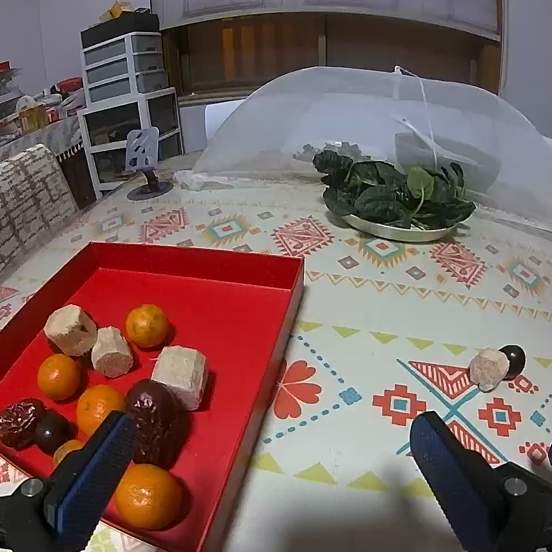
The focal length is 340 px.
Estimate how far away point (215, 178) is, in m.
0.508
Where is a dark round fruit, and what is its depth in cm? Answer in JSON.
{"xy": [53, 430], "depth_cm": 17.1}
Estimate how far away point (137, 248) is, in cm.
31.2
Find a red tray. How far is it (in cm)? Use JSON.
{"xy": [230, 305], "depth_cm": 28.7}
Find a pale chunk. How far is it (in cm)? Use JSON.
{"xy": [181, 368], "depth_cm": 19.7}
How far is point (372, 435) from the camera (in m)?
0.195
